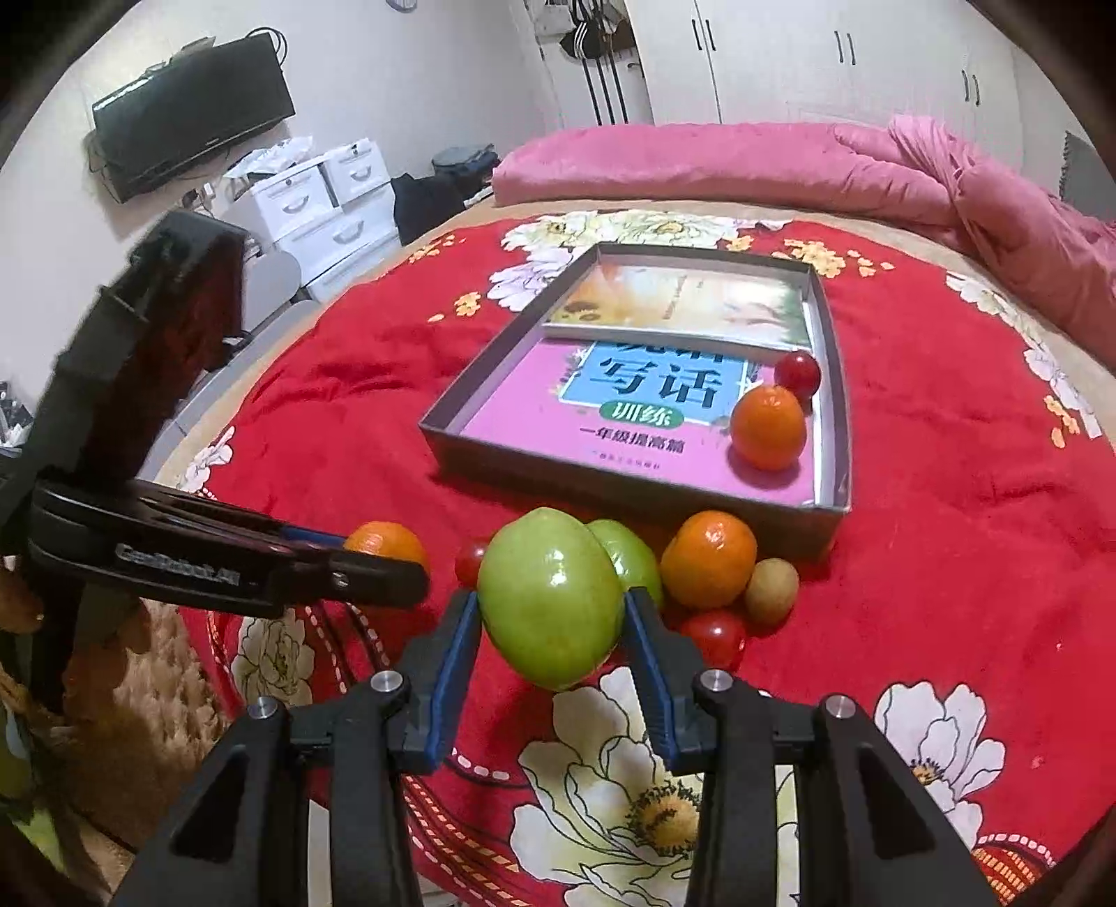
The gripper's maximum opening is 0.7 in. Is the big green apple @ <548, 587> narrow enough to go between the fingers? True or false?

false

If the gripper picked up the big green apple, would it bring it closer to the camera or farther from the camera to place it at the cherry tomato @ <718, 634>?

farther

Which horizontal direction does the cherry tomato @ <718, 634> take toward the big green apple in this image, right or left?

left

